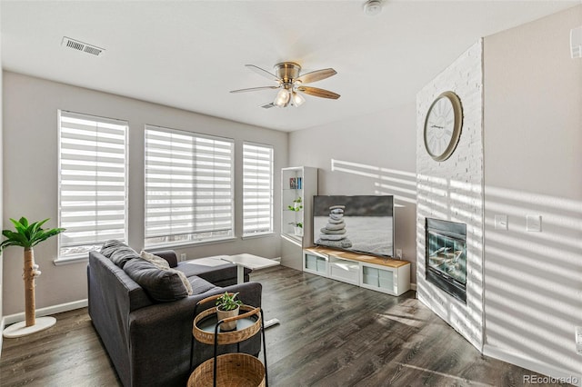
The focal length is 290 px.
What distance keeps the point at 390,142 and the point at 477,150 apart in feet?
6.05

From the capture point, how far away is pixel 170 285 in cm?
194

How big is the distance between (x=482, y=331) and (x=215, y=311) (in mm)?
2287

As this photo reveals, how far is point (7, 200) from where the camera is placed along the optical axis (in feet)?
10.2

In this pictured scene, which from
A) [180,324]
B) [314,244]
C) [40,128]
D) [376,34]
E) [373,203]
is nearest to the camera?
[180,324]

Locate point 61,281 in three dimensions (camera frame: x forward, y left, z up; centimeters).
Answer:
(341, 272, -104)

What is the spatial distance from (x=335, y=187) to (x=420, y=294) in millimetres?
2231

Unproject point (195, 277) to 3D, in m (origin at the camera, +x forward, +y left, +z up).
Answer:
(3.29, 1.09, -0.96)

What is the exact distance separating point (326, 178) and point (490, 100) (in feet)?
10.1

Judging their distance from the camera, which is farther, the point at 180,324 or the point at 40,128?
the point at 40,128

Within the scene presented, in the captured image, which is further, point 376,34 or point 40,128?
point 40,128

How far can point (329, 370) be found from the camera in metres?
2.29

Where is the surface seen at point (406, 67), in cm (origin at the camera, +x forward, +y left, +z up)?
(303, -121, 132)

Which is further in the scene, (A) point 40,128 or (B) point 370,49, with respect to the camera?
(A) point 40,128

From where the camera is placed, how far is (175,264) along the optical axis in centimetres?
383

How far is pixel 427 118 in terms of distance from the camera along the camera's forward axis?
136 inches

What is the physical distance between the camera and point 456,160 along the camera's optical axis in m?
2.93

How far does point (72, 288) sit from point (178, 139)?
2392 mm

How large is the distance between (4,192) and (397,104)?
4926 mm

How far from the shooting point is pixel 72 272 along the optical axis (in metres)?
3.49

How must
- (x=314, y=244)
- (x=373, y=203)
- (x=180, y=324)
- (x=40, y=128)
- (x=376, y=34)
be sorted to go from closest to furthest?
(x=180, y=324) → (x=376, y=34) → (x=40, y=128) → (x=373, y=203) → (x=314, y=244)

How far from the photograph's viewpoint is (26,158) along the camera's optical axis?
10.5 ft

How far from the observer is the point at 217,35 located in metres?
2.41
